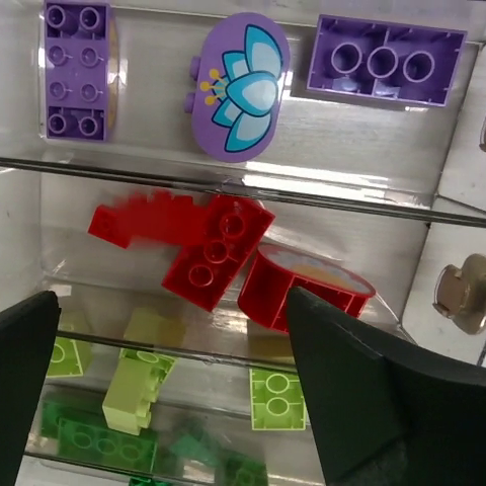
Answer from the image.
If you want to line up with the purple brick near (361, 58), is it a left or a right move? Tell me briefly. Right for the purple brick near (361, 58).
What is the projected distance from the fingertips to the purple brick near (361, 58) along the approach direction? Tell me briefly. Still 96 millimetres.
